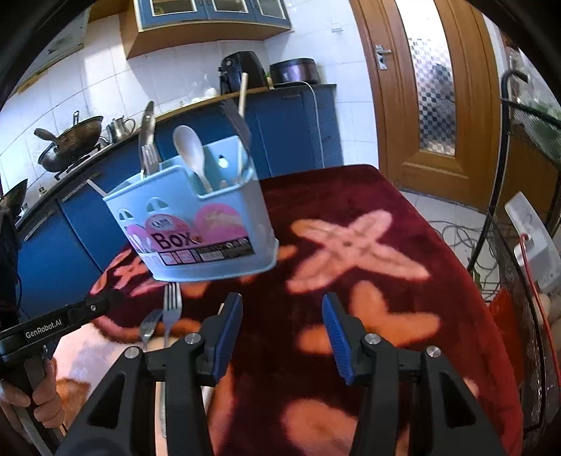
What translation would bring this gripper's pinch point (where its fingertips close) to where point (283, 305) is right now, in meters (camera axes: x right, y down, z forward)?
(0.001, 0.019, 0.058)

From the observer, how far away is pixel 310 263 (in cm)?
22.7

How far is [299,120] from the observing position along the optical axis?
1.044m

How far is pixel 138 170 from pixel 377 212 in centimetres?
68.1

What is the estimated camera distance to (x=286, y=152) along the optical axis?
1.043 metres

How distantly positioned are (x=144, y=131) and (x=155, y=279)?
0.209 metres

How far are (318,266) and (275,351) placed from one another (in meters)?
0.101

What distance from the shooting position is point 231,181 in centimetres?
23.3

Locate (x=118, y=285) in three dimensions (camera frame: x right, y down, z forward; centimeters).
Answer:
(-27.1, 6.9, 27.8)

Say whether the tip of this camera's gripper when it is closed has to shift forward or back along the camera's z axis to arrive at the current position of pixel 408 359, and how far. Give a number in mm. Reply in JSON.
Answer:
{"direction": "back", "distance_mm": 63}

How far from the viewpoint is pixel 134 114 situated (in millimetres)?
789

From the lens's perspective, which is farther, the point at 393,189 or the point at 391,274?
the point at 393,189

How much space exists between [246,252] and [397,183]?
4.863ft

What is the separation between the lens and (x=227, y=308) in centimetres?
10.1

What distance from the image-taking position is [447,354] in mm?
106

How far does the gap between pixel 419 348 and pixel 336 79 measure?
1.587 m

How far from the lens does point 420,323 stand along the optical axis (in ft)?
0.438

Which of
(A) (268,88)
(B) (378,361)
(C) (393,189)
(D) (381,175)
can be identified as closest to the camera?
(B) (378,361)

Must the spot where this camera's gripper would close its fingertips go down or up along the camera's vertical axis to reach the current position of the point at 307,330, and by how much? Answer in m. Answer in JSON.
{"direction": "down", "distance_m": 0.032}

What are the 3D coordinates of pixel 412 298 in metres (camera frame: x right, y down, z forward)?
(0.112, 0.047, 0.155)

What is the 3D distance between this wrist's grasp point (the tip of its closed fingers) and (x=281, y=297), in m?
0.068

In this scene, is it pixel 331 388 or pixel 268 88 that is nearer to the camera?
pixel 331 388

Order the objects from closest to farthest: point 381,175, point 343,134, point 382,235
point 382,235 < point 381,175 < point 343,134

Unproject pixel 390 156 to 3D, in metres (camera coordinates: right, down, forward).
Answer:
(0.751, -0.601, 1.261)

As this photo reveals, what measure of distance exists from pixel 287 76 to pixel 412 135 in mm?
880

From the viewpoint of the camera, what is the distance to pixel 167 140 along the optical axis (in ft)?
1.944

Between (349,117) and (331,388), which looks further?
(349,117)
